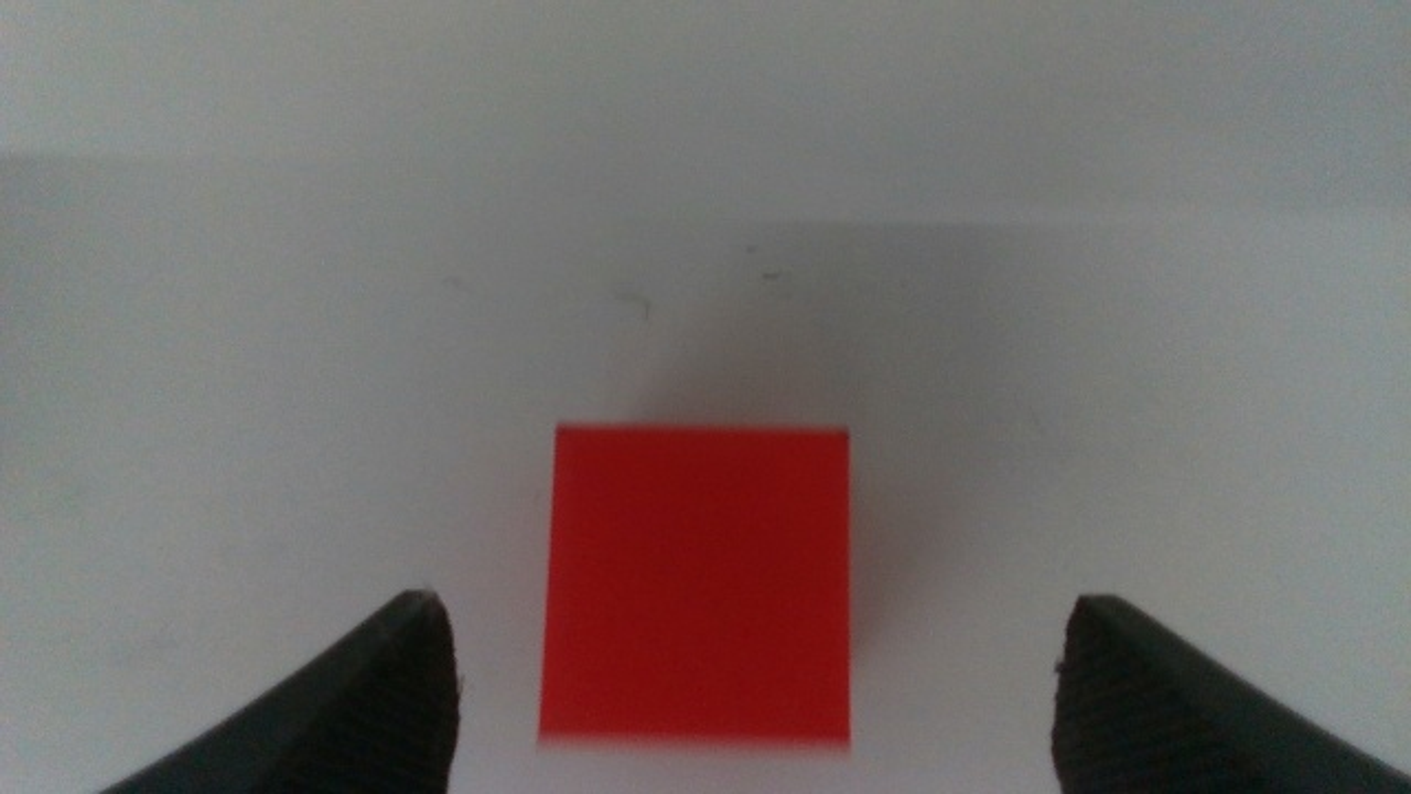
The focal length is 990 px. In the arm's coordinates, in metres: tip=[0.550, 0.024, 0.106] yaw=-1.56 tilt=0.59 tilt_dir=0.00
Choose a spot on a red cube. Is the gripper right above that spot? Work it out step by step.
Red cube: pixel (697, 554)
Spot straight below the gripper: (740, 665)
Offset right in the image ≈ -0.007 m
Offset up in the image ≈ 0.018 m
Image right, in the arm's axes = (cos(yaw), sin(yaw)) = (cos(-1.56), sin(-1.56)) = (0.011, -1.000)
Image up, in the arm's axes = (-sin(yaw), cos(yaw)) = (1.000, 0.011)
Move = offset right · image right + offset up · image up = -0.007 · (0.011, -1.000) + 0.018 · (1.000, 0.011) = (0.018, 0.007) m
New position = tip + move = (0.550, 0.024) + (0.018, 0.007) = (0.568, 0.031) m
Length of the move = √(0.018² + 0.007²) = 0.019 m
Lined up (within 0.02 m)? 0.019 < 0.02, so yes
